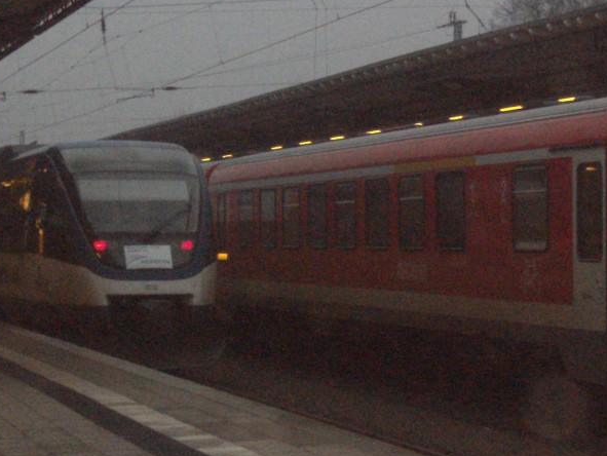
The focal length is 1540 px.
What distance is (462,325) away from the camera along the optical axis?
1486cm

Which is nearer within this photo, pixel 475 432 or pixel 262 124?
pixel 475 432

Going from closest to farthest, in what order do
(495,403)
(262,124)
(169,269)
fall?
1. (495,403)
2. (169,269)
3. (262,124)

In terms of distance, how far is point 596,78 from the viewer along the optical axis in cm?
2583

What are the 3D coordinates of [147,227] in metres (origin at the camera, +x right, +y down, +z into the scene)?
(-1.94, 0.00, 19.41)

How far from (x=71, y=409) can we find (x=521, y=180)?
440 centimetres

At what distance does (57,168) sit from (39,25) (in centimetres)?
511

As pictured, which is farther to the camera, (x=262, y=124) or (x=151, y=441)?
(x=262, y=124)

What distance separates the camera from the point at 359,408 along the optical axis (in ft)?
52.7

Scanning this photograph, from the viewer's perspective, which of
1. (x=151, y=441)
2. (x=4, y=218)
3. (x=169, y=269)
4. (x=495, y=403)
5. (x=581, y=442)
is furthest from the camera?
(x=4, y=218)

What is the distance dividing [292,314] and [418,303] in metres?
4.51

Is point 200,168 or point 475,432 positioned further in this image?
point 200,168

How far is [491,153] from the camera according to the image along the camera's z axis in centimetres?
1427

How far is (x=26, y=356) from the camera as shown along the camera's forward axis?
17190mm

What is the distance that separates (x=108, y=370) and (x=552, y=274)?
492 centimetres

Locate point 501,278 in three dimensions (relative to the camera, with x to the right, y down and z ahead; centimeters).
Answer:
(181, 46, 1398)

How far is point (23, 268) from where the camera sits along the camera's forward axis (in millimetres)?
21947

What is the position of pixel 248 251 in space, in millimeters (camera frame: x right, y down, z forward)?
(-784, 330, 21987)

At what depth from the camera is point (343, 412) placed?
15.7m

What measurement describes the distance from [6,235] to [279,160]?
4705mm

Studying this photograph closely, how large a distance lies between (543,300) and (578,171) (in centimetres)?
123

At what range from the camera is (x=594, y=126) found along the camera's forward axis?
41.2ft

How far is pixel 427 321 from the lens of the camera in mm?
15727
